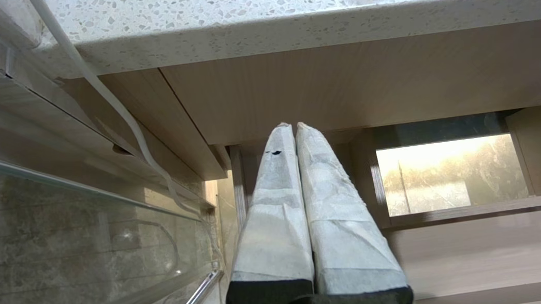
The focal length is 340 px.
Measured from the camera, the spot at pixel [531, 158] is 76.9 centimeters away.
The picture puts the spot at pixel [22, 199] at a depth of 24.9 centimeters.
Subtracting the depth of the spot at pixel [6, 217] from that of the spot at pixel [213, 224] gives 73.1 centimeters.
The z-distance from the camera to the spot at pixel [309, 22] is 21.7 centimeters.
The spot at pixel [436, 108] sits 52.3 centimeters from the camera.
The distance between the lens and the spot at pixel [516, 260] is 74.6 centimeters.
